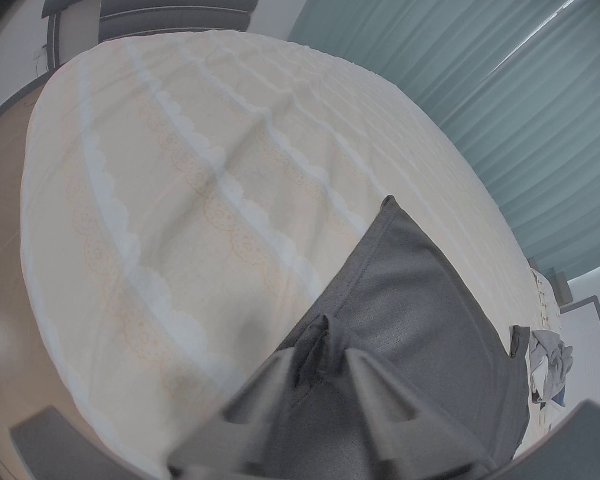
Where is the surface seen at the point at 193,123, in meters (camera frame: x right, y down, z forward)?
(-0.096, -0.104, 0.147)

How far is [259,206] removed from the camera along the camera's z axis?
136 millimetres

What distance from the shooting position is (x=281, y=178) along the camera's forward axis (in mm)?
157

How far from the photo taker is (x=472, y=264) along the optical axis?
24.9 cm

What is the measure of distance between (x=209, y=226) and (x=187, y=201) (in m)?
0.023

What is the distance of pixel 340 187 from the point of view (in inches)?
7.21

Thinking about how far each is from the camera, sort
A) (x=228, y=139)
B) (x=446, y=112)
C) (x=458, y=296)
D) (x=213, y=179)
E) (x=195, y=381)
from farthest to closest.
(x=446, y=112), (x=458, y=296), (x=228, y=139), (x=213, y=179), (x=195, y=381)

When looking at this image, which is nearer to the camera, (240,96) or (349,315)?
(349,315)

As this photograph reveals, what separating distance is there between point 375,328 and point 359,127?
28.6 centimetres

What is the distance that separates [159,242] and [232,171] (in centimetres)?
7.3

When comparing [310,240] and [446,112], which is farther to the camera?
[446,112]

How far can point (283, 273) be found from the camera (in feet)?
0.397

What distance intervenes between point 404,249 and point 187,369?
19.2 centimetres

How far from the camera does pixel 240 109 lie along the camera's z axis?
0.179 meters

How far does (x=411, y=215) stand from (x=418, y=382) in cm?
18.8

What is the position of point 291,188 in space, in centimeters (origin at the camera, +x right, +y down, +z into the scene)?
(-0.8, -4.2, 15.6)

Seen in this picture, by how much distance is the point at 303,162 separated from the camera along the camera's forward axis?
177 millimetres

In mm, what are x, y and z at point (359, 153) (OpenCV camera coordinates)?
(74, -113, 230)

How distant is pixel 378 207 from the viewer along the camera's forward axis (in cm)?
19.5

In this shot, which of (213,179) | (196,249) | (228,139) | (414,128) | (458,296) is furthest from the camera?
(414,128)

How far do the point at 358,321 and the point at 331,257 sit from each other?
1.99 inches

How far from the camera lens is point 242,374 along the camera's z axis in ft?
0.282

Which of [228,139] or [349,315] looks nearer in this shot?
[349,315]
